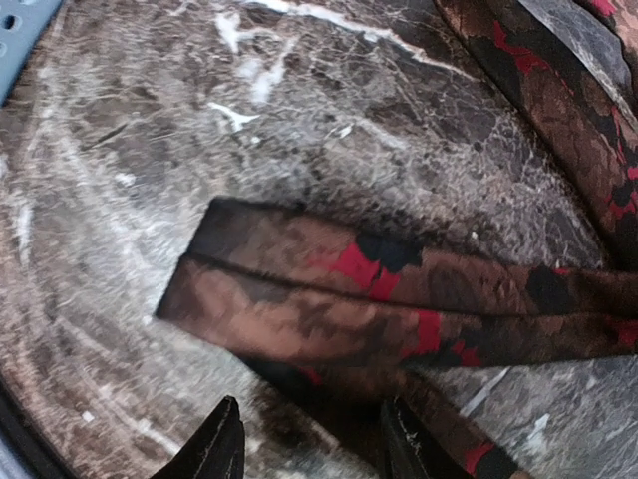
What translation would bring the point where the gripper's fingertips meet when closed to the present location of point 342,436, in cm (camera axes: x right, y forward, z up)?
(1.1, 0.8, -1.4)

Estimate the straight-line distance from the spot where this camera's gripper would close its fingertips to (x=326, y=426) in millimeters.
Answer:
14

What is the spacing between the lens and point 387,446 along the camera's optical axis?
87 millimetres

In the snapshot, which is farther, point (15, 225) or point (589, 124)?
point (15, 225)

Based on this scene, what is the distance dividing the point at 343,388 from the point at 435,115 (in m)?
0.091

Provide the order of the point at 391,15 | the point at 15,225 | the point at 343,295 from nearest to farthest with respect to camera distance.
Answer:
the point at 343,295 < the point at 391,15 < the point at 15,225

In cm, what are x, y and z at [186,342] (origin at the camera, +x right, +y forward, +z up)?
(-4.2, 10.8, -3.5)

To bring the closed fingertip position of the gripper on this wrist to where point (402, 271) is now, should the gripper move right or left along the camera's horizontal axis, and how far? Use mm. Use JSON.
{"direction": "right", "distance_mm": 19}

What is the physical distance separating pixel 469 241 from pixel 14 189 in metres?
0.192

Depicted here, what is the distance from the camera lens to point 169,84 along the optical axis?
0.108 metres

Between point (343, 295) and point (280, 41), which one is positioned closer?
point (343, 295)

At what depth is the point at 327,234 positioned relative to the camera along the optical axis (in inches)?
2.71

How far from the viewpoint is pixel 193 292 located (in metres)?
0.071

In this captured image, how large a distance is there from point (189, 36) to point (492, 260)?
0.132m

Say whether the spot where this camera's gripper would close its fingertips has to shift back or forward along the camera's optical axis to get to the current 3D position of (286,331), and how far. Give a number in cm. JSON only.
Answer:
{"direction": "back", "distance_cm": 2.7}

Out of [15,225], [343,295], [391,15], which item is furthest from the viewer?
[15,225]

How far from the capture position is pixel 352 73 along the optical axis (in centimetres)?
10.1

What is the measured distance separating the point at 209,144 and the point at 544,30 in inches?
5.12

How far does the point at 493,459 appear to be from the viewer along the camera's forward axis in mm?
93

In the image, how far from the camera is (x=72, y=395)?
0.380ft

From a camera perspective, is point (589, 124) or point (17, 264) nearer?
point (589, 124)

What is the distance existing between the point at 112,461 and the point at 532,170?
0.205 meters

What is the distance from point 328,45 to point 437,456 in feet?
0.396

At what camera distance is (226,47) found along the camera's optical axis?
0.346 feet

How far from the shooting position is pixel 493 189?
0.096 meters

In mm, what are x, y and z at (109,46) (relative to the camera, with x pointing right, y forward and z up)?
(-85, 112, 82)

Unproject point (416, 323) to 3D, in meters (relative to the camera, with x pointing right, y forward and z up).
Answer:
(0.023, 0.069, -0.018)
